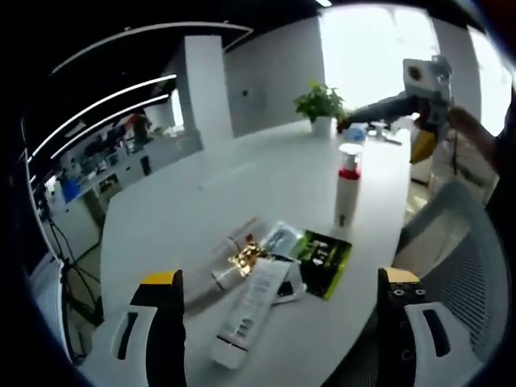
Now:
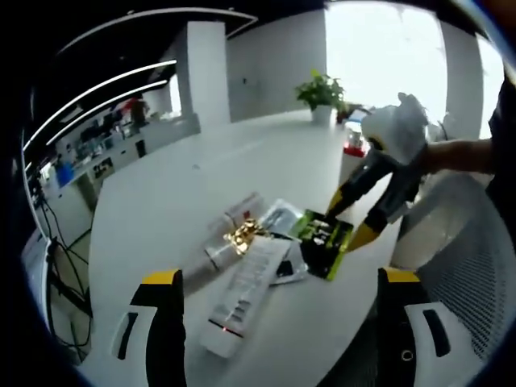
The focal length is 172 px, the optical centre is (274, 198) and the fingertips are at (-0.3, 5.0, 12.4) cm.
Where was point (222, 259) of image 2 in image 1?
[227, 281]
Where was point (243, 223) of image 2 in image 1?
[246, 246]
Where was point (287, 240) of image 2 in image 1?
[287, 262]
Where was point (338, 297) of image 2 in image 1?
[335, 313]
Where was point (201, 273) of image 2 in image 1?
[208, 294]
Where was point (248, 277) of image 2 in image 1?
[251, 298]
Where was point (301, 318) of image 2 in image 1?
[301, 334]
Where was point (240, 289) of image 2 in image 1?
[244, 308]
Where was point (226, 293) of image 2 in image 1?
[231, 312]
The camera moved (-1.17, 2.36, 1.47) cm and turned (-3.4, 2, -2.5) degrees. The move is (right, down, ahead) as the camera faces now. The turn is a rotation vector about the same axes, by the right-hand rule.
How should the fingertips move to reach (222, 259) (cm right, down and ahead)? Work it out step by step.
In image 1: (227, 281)
Lens distortion: too large to triangulate
Depth ≈ 22.5 cm
Right of the camera ≈ -7.5 cm
Down from the camera ≈ 8.6 cm
Offset = (right, down, depth) - fingertips = (-7.5, 8.6, 22.5) - (-0.3, 5.0, 12.4) = (-7.2, 3.6, 10.1) cm
Is that point where the fingertips would close? no
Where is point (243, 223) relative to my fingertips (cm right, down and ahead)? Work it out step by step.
In image 1: (246, 246)
Lens distortion: too large to triangulate
Depth ≈ 29.3 cm
Right of the camera = (x - centre x) × depth / focal length = (243 - 274) × 29.3 / 172 = -5.3 cm
Down from the camera = (y - centre y) × depth / focal length = (223 - 198) × 29.3 / 172 = 4.3 cm
Offset = (right, down, depth) - fingertips = (-5.3, 4.3, 29.3) - (-0.3, 5.0, 12.4) = (-5.0, -0.7, 16.9) cm
Is that point where the fingertips would close? no
